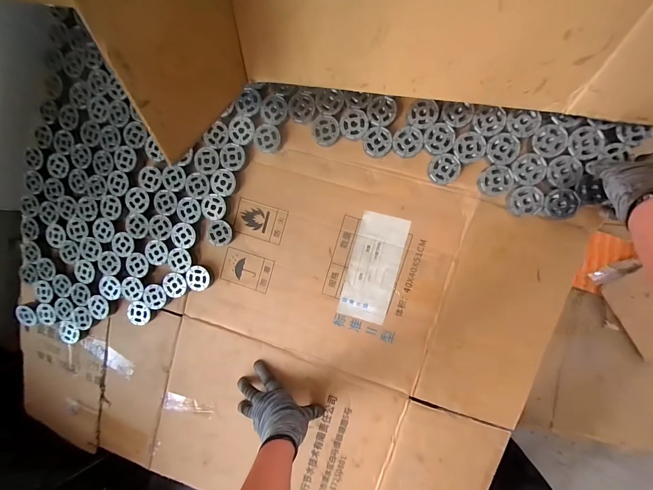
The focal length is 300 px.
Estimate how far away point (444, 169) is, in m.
0.517
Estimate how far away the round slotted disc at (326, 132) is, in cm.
54.9
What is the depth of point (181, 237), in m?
0.604
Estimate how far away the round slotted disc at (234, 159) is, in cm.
58.3
